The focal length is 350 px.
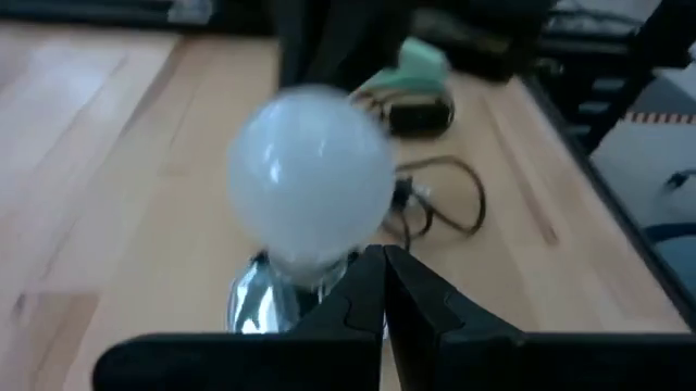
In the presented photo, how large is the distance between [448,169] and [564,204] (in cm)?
10.4

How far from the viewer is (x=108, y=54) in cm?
39.6

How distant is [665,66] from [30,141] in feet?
2.49

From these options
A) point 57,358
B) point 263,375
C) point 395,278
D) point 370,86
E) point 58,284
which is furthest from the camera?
point 370,86

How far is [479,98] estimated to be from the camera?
410 mm

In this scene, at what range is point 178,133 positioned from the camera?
31.9 centimetres

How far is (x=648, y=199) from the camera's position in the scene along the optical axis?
1424 mm

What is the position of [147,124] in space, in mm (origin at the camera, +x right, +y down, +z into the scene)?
(-188, -69, 323)

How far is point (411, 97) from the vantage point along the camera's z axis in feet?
1.29

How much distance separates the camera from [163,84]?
0.37 m

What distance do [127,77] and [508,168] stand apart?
399 mm

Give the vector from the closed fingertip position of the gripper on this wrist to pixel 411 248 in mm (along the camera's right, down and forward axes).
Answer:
(34, 17, 150)

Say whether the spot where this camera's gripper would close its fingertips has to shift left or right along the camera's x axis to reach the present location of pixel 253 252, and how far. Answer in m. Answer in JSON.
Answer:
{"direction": "left", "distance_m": 0.077}

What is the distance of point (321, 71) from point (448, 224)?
0.17 meters

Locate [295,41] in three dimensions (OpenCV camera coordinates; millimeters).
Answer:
(-26, -72, 162)

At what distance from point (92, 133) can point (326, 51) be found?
10.36 inches

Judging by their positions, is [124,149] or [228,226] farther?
[124,149]

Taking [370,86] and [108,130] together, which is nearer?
[108,130]

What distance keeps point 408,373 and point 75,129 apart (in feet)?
1.18

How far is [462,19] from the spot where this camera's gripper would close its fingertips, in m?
0.12

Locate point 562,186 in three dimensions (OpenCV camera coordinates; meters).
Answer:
(0.194, -0.011, 0.321)

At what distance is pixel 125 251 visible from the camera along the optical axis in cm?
23.4

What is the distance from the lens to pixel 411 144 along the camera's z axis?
340mm

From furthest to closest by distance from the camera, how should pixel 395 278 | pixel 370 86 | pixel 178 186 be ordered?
pixel 370 86, pixel 178 186, pixel 395 278

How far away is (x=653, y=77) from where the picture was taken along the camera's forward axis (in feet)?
1.65

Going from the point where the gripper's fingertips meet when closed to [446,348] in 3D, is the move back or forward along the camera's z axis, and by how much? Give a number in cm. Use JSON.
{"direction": "back", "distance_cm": 5.4}

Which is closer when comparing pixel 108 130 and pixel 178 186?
pixel 178 186
